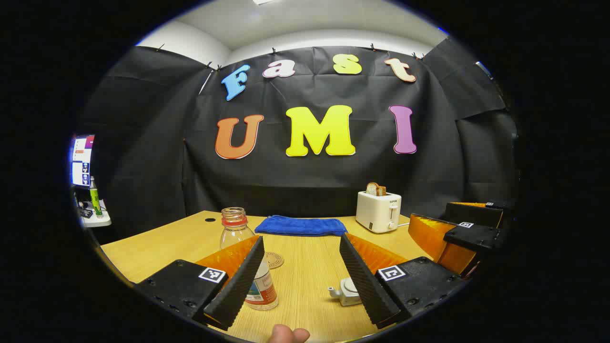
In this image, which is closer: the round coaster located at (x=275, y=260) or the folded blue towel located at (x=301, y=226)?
The round coaster.
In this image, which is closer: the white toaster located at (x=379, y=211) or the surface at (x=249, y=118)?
The white toaster located at (x=379, y=211).
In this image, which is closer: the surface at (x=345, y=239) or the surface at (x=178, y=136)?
The surface at (x=345, y=239).
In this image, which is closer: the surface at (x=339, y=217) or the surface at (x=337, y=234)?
The surface at (x=337, y=234).
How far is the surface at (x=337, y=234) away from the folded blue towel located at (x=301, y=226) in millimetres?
~144 mm.
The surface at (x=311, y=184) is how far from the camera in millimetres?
~693 mm.
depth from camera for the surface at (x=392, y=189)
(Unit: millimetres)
~687 mm.
